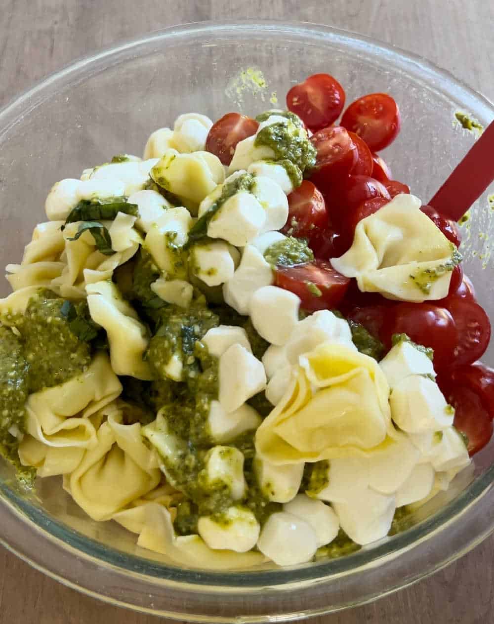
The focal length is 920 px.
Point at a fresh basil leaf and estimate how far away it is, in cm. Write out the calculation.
Location: (101, 209)
Opposite edges: (66, 217), (137, 204)
Apparent size = sqrt((137 - 66)^2 + (217 - 204)^2) = 72 px
Real size ≈ 2.4 cm
Depth = focal length * real size / apparent size = 920 * 2.4 / 72 = 30.7 cm
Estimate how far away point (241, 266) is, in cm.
29.2
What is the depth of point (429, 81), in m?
0.390
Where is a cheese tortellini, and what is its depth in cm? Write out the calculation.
Location: (399, 254)
Opposite edges: (353, 242), (453, 266)
Apparent size = sqrt((453 - 353)^2 + (266 - 242)^2) = 103 px
Real size ≈ 3.4 cm
Depth = focal length * real size / apparent size = 920 * 3.4 / 103 = 30.4 cm
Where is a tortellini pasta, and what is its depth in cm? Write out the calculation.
Location: (328, 408)
Opposite edges: (263, 457), (380, 370)
Apparent size = sqrt((380 - 263)^2 + (457 - 370)^2) = 146 px
Real size ≈ 4.3 cm
Depth = focal length * real size / apparent size = 920 * 4.3 / 146 = 27.1 cm
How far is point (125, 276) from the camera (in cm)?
31.5
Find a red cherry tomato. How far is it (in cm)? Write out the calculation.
Location: (313, 284)
Opposite edges: (275, 274), (345, 292)
Apparent size = sqrt((345 - 275)^2 + (292 - 274)^2) = 72 px
Real size ≈ 2.3 cm
Depth = focal length * real size / apparent size = 920 * 2.3 / 72 = 29.4 cm
